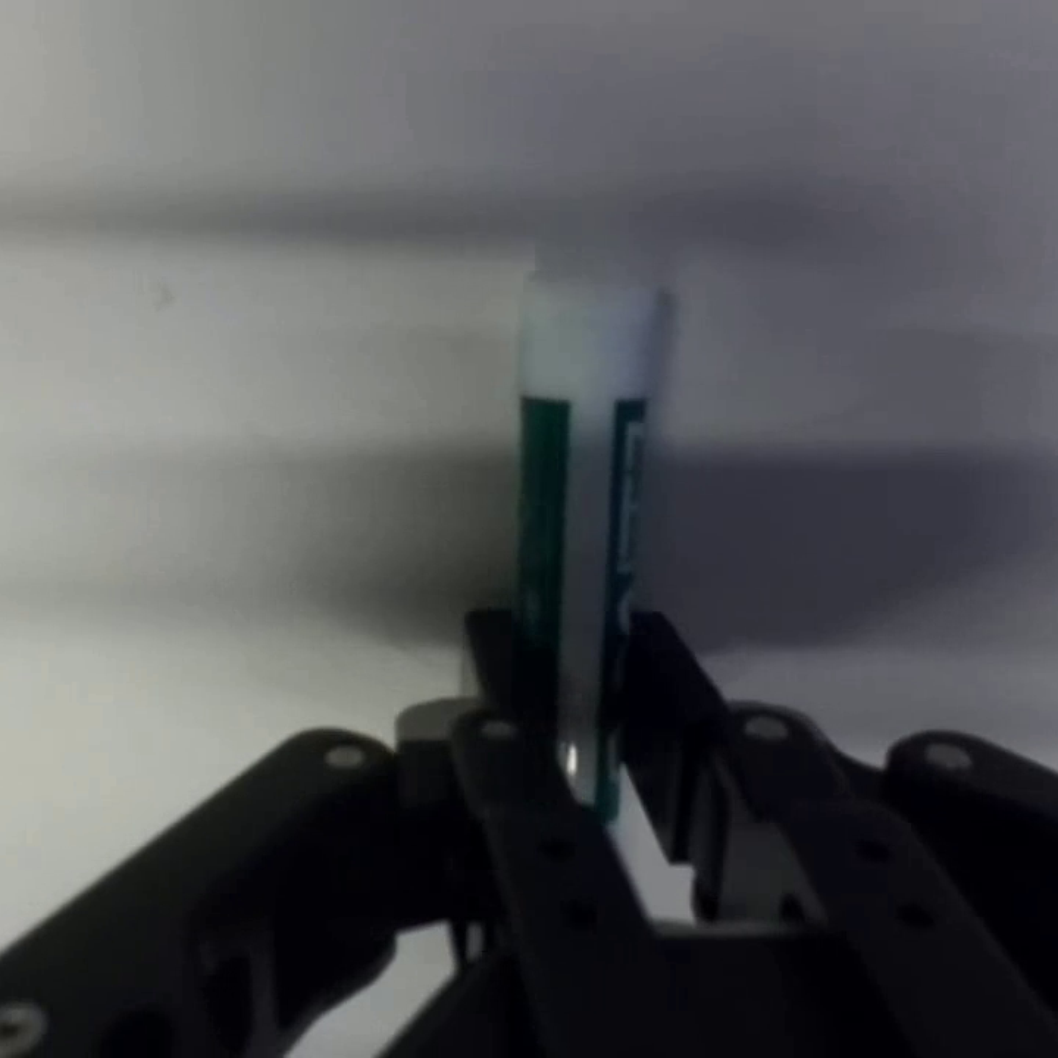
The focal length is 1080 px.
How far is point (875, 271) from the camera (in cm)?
16.2
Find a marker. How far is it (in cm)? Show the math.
Pixel: (595, 310)
Edge pixels: (554, 713), (600, 269)
Size in the image = sqrt((600 - 554)**2 + (713 - 269)**2) = 446 px
Real size ~ 6.7 cm
Distance = focal length * real size / size in the image = 1080 * 6.7 / 446 = 16.2 cm
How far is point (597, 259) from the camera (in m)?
0.161
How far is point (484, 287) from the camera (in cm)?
16.3
